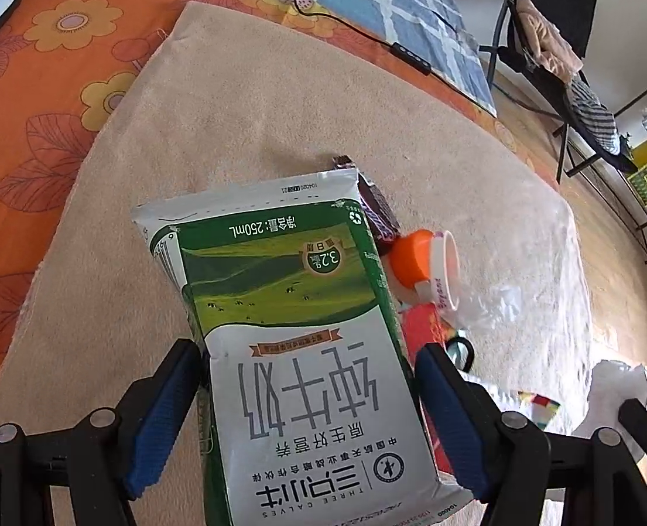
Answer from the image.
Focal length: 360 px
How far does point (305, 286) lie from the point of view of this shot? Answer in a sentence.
The camera sees point (305, 286) at a depth of 4.7 in.
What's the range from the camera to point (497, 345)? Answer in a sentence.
Measured from the camera, point (497, 345) is 12.5 in away.
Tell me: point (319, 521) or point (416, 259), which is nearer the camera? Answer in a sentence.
Looking at point (319, 521) and point (416, 259), what sits nearer the lens is point (319, 521).
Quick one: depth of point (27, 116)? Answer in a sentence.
Looking through the camera, point (27, 116) is about 7.6 in away.
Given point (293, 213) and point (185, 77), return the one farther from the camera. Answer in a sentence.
Between point (185, 77) and point (293, 213), the one that lies farther from the camera is point (185, 77).
